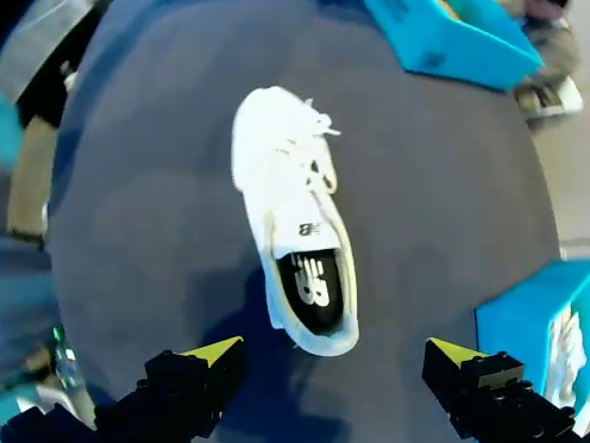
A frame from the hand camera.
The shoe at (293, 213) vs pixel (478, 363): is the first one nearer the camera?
No
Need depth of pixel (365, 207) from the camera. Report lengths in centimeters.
It's about 30.2 centimeters away.
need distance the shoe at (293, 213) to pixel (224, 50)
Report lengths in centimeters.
It's about 32.5 centimeters.
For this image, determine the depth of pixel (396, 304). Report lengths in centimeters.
The camera is 28.5 centimeters from pixel (396, 304).
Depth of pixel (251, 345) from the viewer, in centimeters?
Roughly 26.8 centimeters.
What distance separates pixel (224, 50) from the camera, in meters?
The camera is 0.330 meters from pixel (224, 50).
